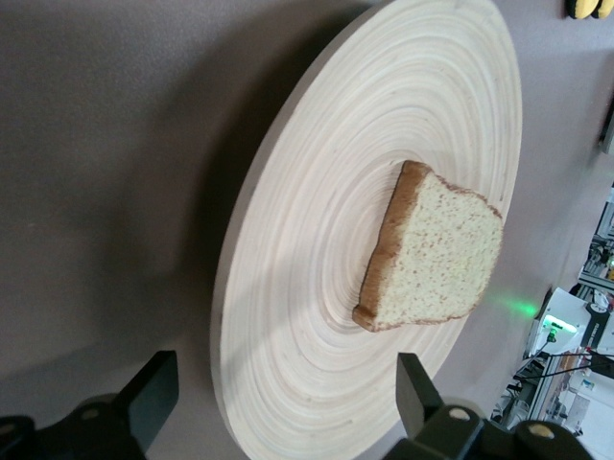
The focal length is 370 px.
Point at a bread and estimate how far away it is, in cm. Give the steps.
Pixel: (434, 259)
Opposite edges: (410, 323), (458, 188)
Size in pixels = √((458 − 410)² + (323 − 188)²) = 143 px
True size ≈ 10.7 cm
Depth = focal length × true size / size in pixels = 370 × 10.7 / 143 = 27.7 cm
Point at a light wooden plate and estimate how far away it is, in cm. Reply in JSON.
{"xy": [416, 81], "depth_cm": 21.4}
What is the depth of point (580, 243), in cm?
130.5
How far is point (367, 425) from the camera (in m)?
0.29
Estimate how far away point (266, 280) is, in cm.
17.1
